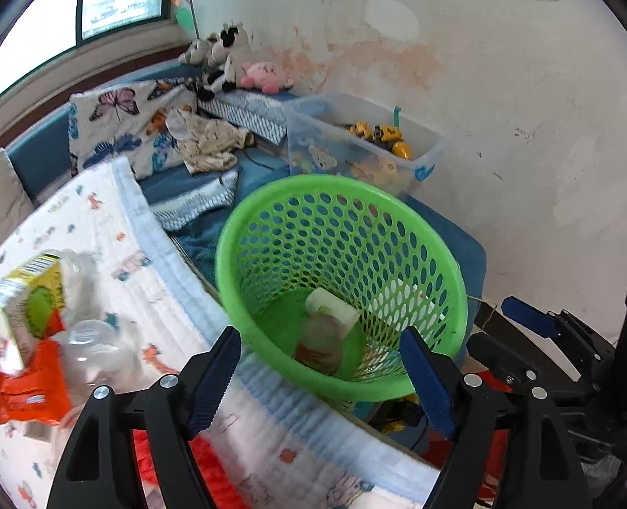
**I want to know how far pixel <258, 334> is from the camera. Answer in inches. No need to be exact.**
I'd estimate 7 inches.

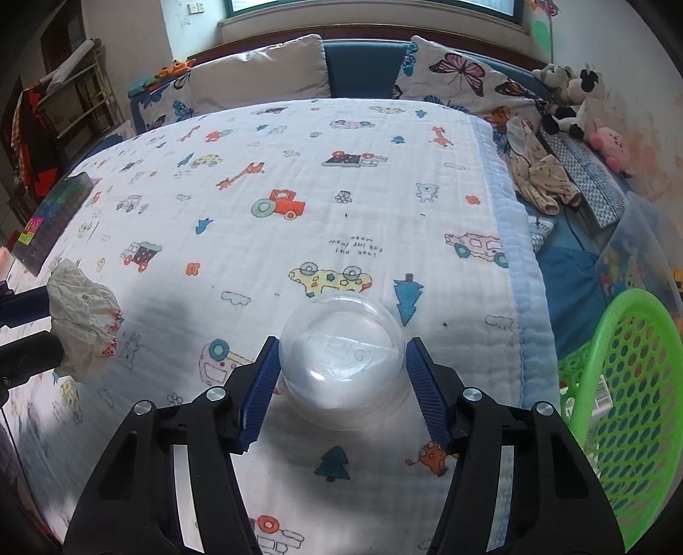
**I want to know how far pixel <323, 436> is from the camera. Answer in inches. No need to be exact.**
I'd estimate 4 inches.

